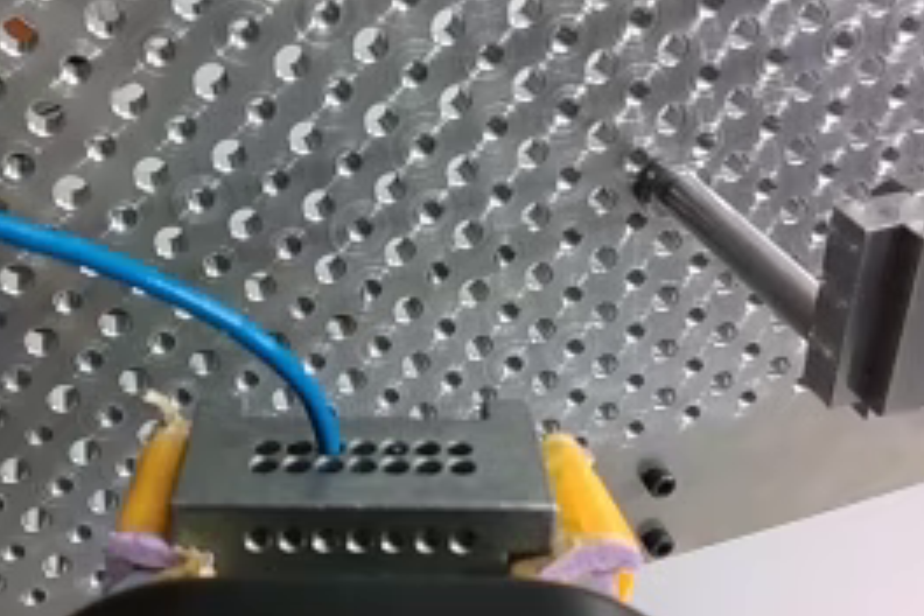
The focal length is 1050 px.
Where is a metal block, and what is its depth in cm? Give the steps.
Position in the image: (432, 502)
Opposite edges: (176, 499), (547, 490)
Span in the image = √((547 − 176)² + (499 − 490)²) = 371 px
Real span ≈ 4.0 cm
Distance from the camera = focal length × real span ÷ span in the image = 1050 × 4.0 ÷ 371 = 11.3 cm
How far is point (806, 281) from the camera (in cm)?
24.2
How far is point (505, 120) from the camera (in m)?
0.279
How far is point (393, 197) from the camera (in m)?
0.284
